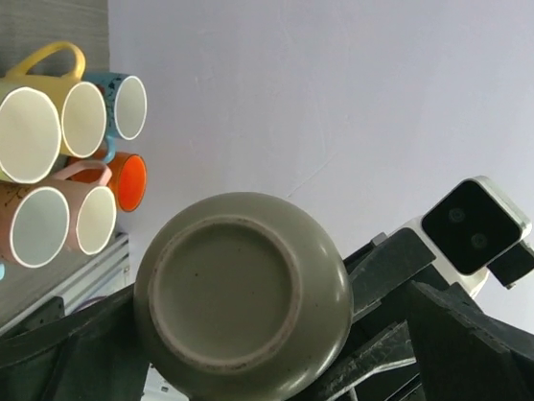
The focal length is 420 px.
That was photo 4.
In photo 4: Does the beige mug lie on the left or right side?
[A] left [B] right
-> A
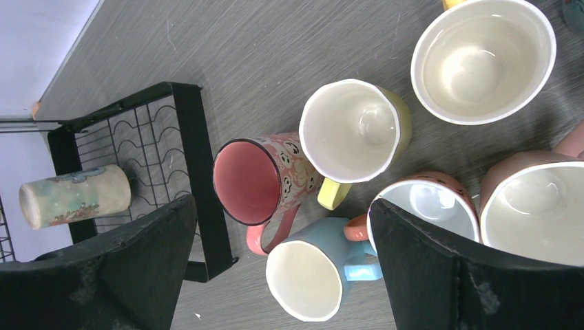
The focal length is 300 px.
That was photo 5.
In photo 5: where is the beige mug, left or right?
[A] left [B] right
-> B
